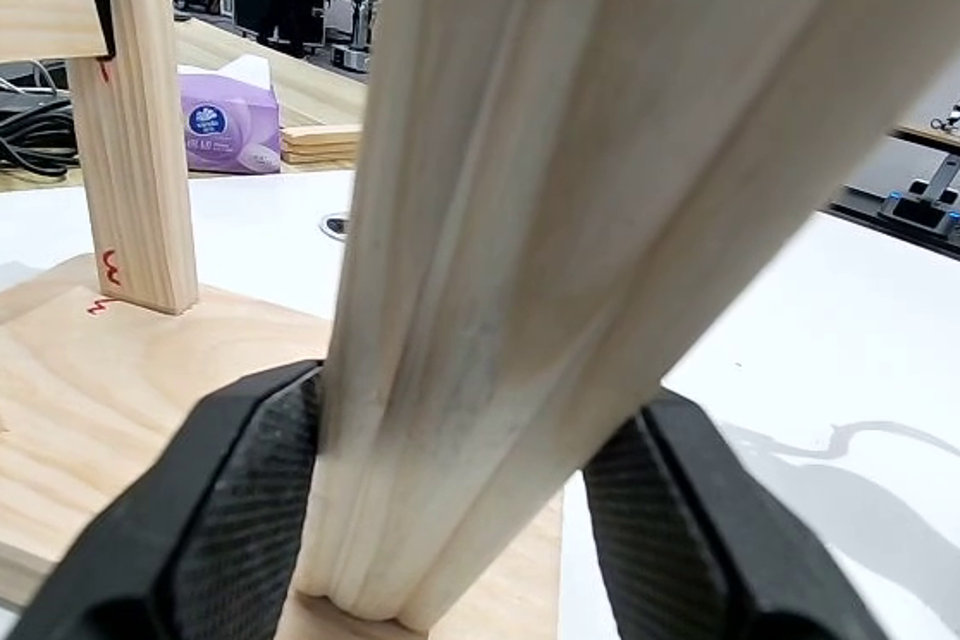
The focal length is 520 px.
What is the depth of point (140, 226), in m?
0.200
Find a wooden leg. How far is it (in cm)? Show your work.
Location: (611, 231)
Endpoints: (476, 108), (712, 319)
Size in the image = sqrt((712 - 476)^2 + (319 - 108)^2) = 317 px
True size: about 3.5 cm
Depth = focal length * true size / size in the image = 520 * 3.5 / 317 = 5.7 cm
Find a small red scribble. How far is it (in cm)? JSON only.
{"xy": [110, 253], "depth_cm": 20.8}
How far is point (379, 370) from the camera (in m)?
0.074
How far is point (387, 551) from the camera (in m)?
0.102
